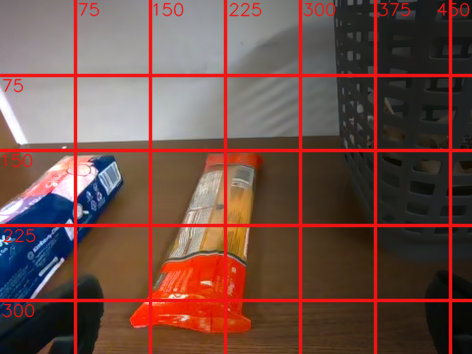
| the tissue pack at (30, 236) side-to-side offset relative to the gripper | Left: 9.3 in |
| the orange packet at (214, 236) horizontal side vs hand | Left |
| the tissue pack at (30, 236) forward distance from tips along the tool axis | 7.2 in |
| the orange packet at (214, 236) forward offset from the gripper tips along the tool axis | 7.5 in |
